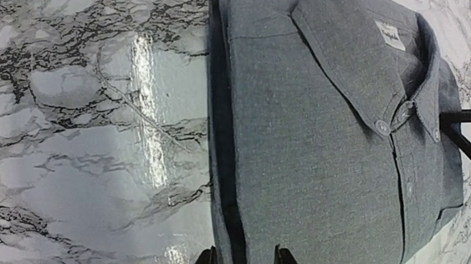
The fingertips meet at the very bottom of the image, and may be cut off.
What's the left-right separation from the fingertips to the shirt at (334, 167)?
I'd say 5.1 centimeters right.
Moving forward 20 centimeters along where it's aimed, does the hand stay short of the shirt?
No.
